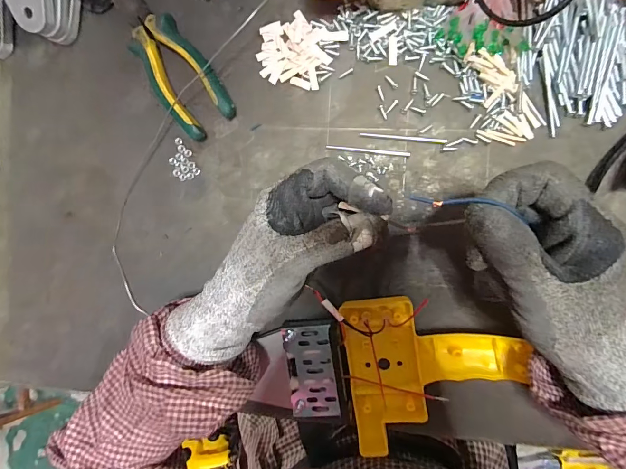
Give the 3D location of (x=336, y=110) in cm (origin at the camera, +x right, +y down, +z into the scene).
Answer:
(2.0, -10.8, 30.7)

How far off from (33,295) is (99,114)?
190mm

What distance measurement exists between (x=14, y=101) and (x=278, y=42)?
0.882 ft

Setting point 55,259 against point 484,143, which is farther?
point 55,259

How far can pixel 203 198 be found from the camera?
0.326 m

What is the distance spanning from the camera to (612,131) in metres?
0.279

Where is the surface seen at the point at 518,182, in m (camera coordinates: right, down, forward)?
(0.104, -0.026, 0.178)

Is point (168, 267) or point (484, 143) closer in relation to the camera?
point (484, 143)

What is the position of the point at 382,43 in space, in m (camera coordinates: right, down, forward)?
(0.059, -0.161, 0.297)

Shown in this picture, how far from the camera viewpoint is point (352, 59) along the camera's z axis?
0.990 feet

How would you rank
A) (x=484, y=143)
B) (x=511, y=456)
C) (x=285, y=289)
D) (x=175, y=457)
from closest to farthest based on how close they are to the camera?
(x=285, y=289)
(x=484, y=143)
(x=175, y=457)
(x=511, y=456)

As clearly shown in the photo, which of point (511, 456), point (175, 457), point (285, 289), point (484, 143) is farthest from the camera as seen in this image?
point (511, 456)

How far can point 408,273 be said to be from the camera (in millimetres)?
307

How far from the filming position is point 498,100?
0.944 ft

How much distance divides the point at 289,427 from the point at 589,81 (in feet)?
1.680

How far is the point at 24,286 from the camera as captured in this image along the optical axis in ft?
1.146

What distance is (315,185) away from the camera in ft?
0.717

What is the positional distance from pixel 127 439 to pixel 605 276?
332 millimetres

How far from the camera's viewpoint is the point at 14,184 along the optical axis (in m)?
0.346

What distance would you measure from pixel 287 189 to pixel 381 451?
0.233 meters

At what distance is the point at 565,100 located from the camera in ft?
0.922

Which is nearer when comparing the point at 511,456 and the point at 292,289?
the point at 292,289

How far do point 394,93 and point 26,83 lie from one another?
0.353m
